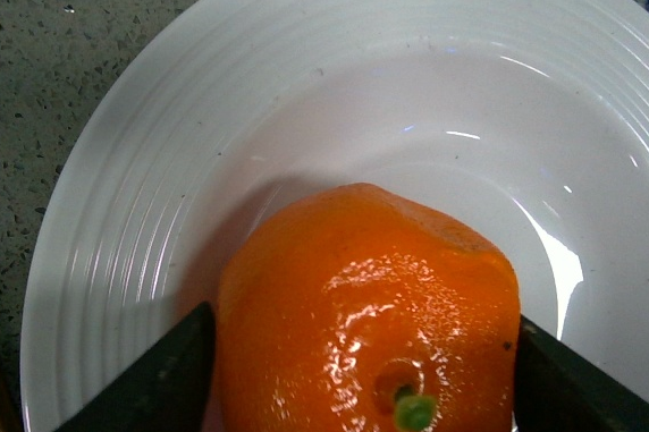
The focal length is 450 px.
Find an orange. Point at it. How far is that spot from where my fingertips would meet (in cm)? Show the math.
Where the fingertips would meet: pixel (354, 320), depth ≈ 10.2 cm
Orange: pixel (369, 310), depth ≈ 8.1 cm
Forward = object depth - fingertip depth = 8.1 - 10.2 = -2.1 cm
Right of the fingertips ≈ 0.0 cm
Down from the fingertips ≈ -0.6 cm
Total distance = √(forward² + right² + down²) = √((-2.1)² + 0.0² + (-0.6)²) = 2.2 cm
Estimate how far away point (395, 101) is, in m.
0.137
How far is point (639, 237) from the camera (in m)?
0.148
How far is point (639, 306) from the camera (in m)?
0.149
